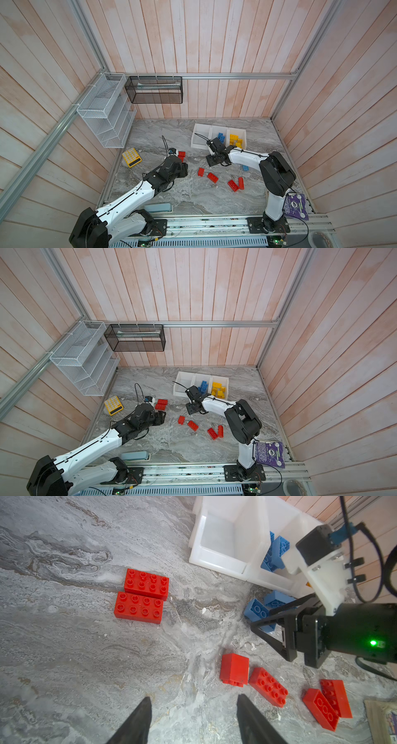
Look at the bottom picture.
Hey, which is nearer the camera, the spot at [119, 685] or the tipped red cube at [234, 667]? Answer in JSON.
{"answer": "spot at [119, 685]"}
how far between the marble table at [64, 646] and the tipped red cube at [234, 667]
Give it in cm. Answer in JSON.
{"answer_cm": 23.1}
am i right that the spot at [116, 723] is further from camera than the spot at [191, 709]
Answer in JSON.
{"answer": false}
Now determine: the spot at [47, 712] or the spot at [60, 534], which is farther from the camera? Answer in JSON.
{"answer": "spot at [60, 534]"}
